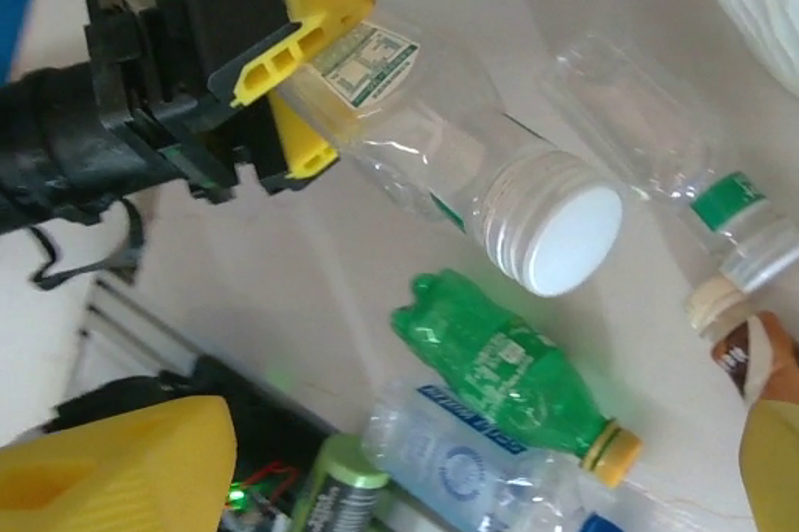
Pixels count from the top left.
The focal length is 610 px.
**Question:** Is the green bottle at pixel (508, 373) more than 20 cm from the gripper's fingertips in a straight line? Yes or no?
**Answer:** Yes

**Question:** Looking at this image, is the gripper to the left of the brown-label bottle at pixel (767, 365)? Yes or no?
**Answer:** Yes

